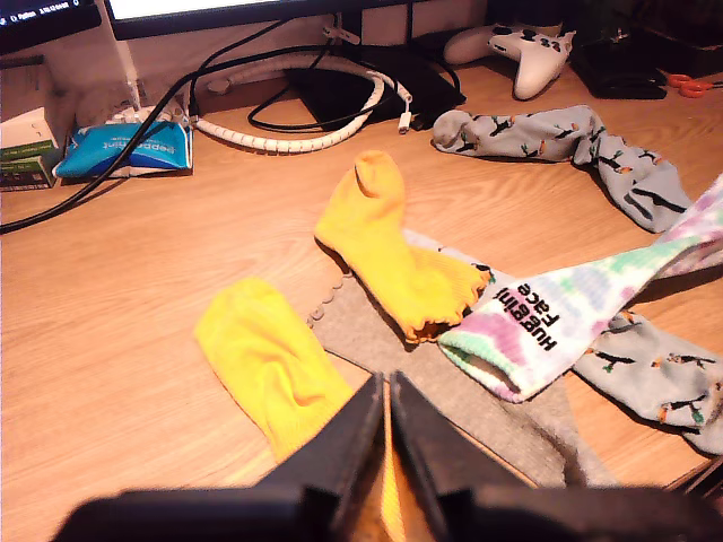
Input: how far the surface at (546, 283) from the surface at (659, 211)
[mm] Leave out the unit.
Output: 183
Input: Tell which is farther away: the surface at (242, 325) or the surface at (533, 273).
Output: surface at (533, 273)
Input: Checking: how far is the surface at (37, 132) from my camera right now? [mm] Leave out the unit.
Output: 458
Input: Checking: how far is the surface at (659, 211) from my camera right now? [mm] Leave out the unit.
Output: 455
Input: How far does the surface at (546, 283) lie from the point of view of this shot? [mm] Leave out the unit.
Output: 350
